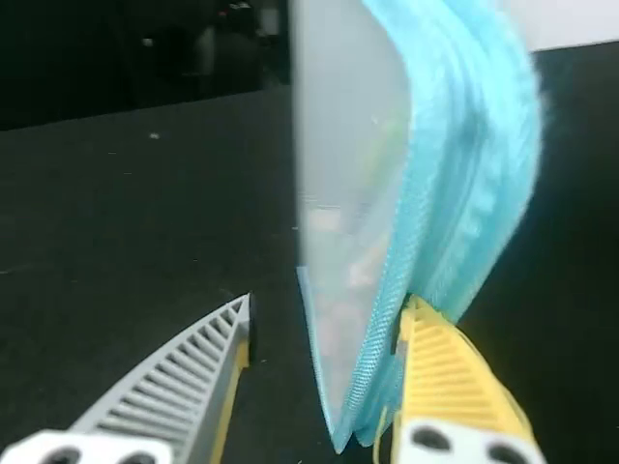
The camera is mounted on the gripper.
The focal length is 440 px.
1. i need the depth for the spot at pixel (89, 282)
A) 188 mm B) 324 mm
B
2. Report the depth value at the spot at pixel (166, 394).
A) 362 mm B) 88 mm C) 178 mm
B
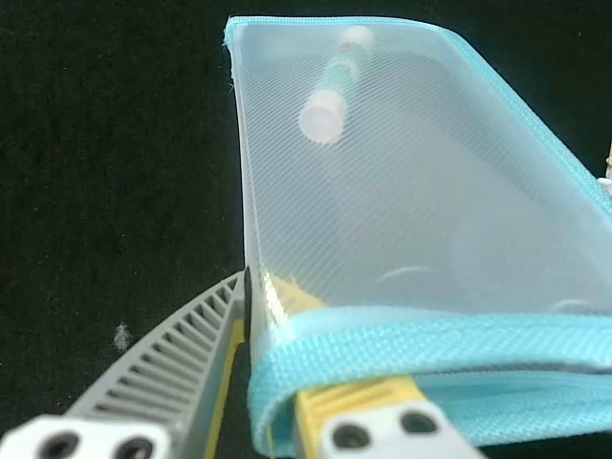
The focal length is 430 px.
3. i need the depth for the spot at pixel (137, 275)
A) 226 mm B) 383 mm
A
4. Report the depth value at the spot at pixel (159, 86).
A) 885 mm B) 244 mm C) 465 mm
B
